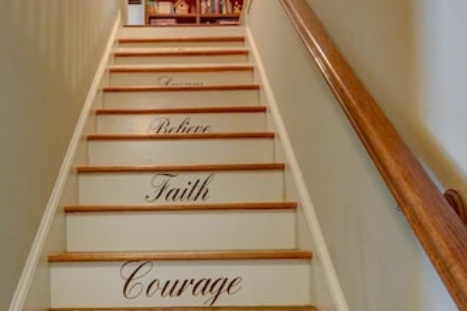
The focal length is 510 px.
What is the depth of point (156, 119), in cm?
258.1
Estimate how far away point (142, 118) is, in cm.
260.1
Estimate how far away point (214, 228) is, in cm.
194.6
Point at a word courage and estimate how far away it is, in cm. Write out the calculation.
Pixel: (173, 284)
Endpoints: (119, 274), (241, 289)
Apparent size = sqrt((241 - 119)^2 + (289 - 274)^2) = 123 px
Real size: about 41.6 cm
Distance from the camera = focal length * real size / apparent size = 510 * 41.6 / 123 = 172.5 cm
